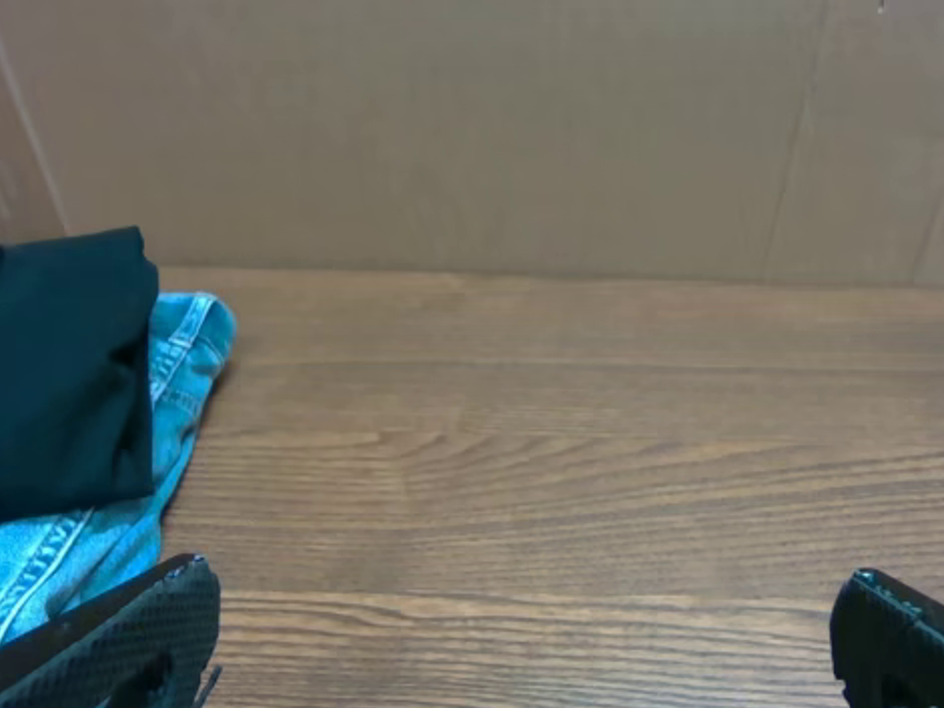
teleop check: sideways distance from claw to the denim near (29, 572)? Use centimeters. Digits only. Positive means right.
=> -20.1
How far forward of the tool tip is the black shirt near (9, 382), along the tool axis? Use centimeters. Digits only.
=> 18.6
What lateral offset do the fingertips have to make up to be aligned with the black shirt near (9, 382)? Use centimeters. Digits only. Positive means right.
=> -23.6
how far forward along the tool axis is the denim near (29, 572) relative to the finger tips
Use centimeters. Digits only.
=> 12.4
